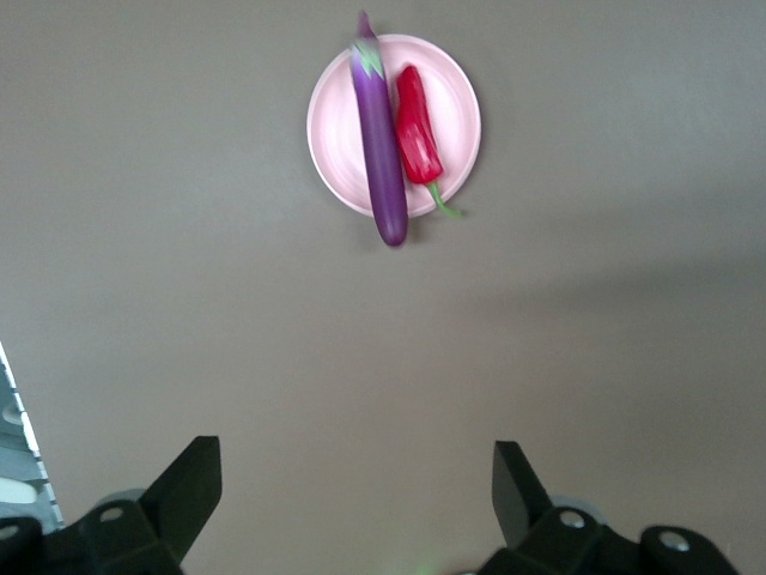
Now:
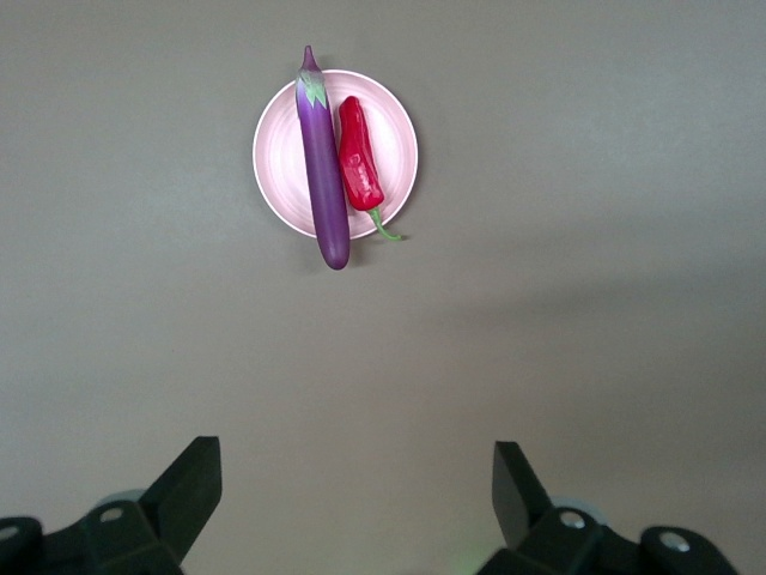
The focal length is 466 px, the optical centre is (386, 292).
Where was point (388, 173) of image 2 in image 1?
[448, 145]
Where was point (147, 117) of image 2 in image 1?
[204, 96]
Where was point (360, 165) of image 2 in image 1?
[418, 137]
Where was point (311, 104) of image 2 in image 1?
[367, 74]
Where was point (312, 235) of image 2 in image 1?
[369, 212]
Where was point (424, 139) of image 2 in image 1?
[486, 108]
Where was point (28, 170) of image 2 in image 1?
[96, 153]
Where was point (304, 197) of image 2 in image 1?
[360, 172]
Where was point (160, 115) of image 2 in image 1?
[217, 93]
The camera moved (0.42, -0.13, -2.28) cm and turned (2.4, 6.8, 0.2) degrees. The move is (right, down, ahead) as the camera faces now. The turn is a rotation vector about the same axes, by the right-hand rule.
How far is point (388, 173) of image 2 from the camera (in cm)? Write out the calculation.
Same point in image 1: (448, 145)
Lens distortion: small
Corrected for the turn = (448, 145) rotated by (-2.4, -6.8, -0.2) degrees = (391, 167)
Shift in y = 167 - 173 = -6 px, too small to triangulate
Depth ~ 57.4 cm
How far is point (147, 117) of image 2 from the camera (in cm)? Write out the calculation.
Same point in image 1: (204, 96)
Lens distortion: small
Corrected for the turn = (204, 96) rotated by (-2.4, -6.8, -0.2) degrees = (140, 109)
Shift in y = 109 - 117 = -8 px, too small to triangulate
Depth ~ 57.3 cm
